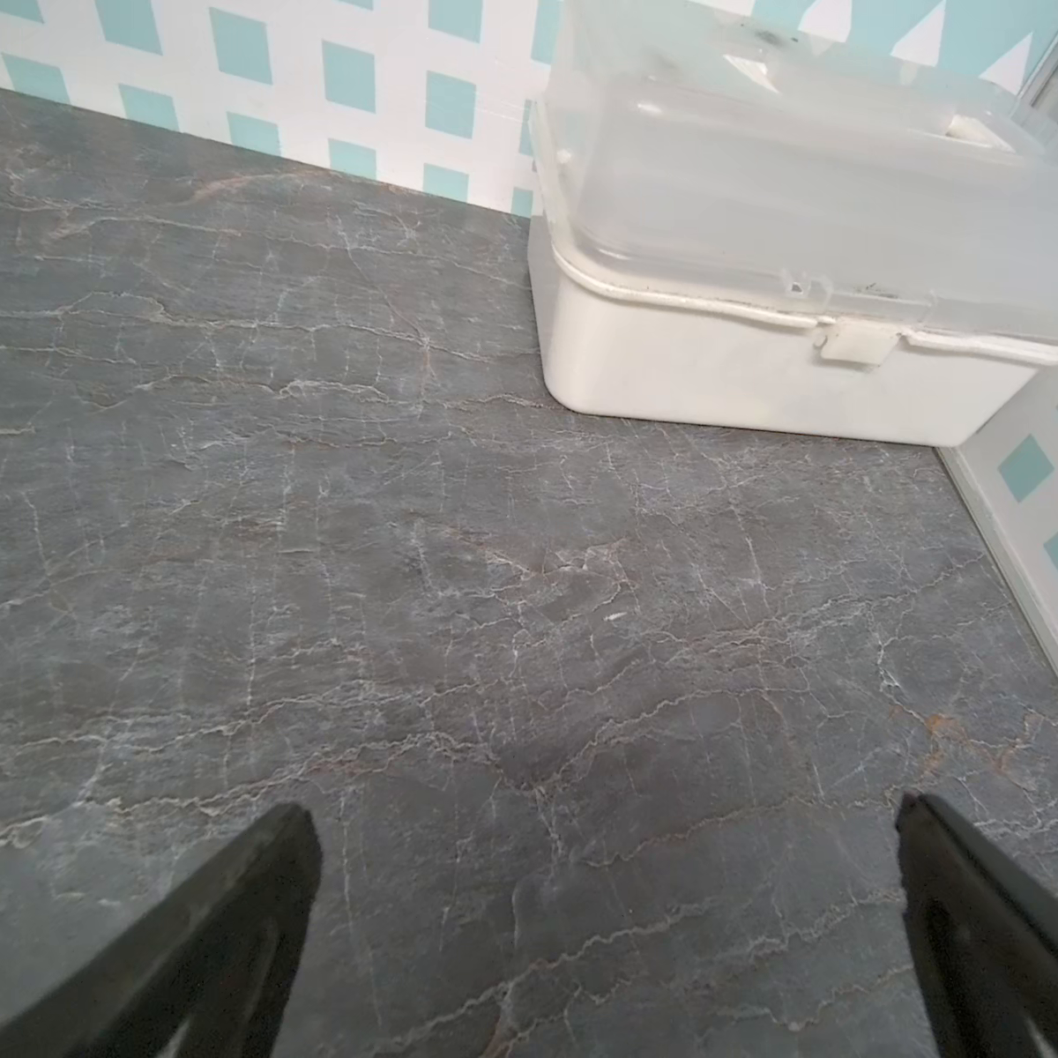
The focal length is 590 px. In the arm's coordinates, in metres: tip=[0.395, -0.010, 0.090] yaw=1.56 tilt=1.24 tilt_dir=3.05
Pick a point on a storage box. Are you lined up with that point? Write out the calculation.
Storage box: pixel (828, 240)
Spot straight below the gripper: (529, 951)
Gap right in the image ≈ 0.084 m
Gap up in the image ≈ 0.208 m
Image right, in the arm's axes = (cos(yaw), sin(yaw)) = (cos(1.56), sin(1.56)) = (0.011, 1.000)
Image up, in the arm's axes = (-sin(yaw), cos(yaw)) = (-1.000, 0.011)
Move = gap right × image right + gap up × image up = 0.084 × (0.011, 1.000) + 0.208 × (-1.000, 0.011) = (-0.207, 0.086) m
Goal = tip + move = (0.395, -0.010) + (-0.207, 0.086) = (0.188, 0.076) m
Length of the move = √((-0.207)² + 0.086²) = 0.224 m
Lined up (within 0.02 m)? 0.224 ≥ 0.02, so no
